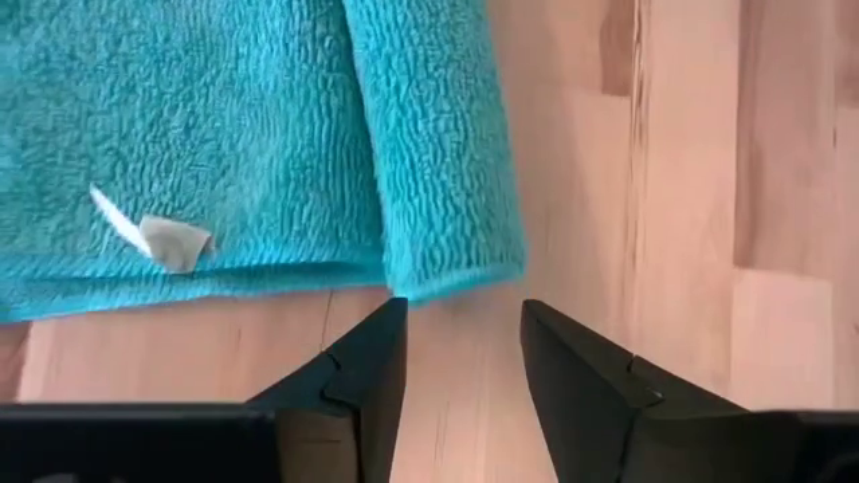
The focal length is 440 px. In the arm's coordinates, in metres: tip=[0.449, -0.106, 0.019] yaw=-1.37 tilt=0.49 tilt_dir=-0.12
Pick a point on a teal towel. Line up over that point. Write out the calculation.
Teal towel: pixel (287, 122)
Spot straight below the gripper: (450, 316)
Gap right in the image ≈ -0.049 m
Gap up in the image ≈ 0.058 m
Image right, in the arm's axes = (cos(yaw), sin(yaw)) = (cos(-1.37), sin(-1.37)) = (0.199, -0.980)
Image up, in the arm's axes = (-sin(yaw), cos(yaw)) = (0.980, 0.199)
Move = gap right × image right + gap up × image up = -0.049 × (0.199, -0.980) + 0.058 × (0.980, 0.199) = (0.047, 0.060) m
Target = tip + move = (0.449, -0.106) + (0.047, 0.060) = (0.496, -0.046) m
Length of the move = √(0.047² + 0.060²) = 0.076 m
Lined up already (within 0.02 m)? 0.076 ≥ 0.02, so no
